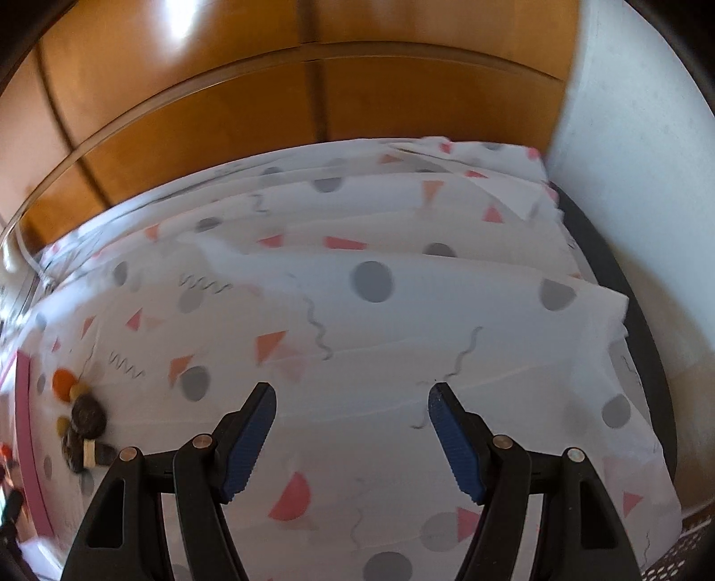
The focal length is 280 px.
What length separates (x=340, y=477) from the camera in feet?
0.502

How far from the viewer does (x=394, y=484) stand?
149mm

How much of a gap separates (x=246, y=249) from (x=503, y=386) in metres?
0.237

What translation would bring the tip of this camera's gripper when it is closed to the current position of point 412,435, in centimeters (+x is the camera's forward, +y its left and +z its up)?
(3.4, -3.9, -4.4)

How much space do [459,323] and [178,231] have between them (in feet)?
0.952

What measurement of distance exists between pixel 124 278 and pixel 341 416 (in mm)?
301

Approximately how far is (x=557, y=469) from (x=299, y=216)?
267mm

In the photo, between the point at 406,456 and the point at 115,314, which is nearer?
the point at 406,456

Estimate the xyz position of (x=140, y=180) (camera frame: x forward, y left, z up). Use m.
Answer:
(0.295, 0.322, 0.201)

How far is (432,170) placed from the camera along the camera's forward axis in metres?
0.271

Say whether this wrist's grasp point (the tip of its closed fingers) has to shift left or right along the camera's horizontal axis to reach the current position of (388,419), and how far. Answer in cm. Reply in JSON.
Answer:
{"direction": "right", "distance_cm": 2.3}

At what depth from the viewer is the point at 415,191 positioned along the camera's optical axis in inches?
9.83

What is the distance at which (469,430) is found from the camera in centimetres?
7.8

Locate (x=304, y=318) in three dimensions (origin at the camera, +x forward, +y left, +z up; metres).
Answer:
(0.212, 0.036, -0.006)

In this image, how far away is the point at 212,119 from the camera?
25.7 centimetres

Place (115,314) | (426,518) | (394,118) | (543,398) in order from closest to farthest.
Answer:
1. (426,518)
2. (543,398)
3. (115,314)
4. (394,118)

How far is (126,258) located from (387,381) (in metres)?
0.329

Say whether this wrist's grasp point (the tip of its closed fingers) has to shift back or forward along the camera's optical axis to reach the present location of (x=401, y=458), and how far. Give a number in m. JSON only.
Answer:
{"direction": "forward", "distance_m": 0.028}

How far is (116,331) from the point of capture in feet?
0.721

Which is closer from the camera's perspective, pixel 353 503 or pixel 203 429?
pixel 353 503

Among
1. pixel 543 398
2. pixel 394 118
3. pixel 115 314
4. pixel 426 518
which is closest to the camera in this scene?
pixel 426 518

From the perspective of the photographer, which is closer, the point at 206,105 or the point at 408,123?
the point at 206,105

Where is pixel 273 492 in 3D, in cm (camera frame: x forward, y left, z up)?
(14.8, 5.1, -11.9)

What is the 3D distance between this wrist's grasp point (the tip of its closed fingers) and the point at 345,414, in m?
0.054

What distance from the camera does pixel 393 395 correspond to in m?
0.177

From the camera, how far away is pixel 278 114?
0.273 m

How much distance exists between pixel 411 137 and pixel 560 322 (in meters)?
0.304
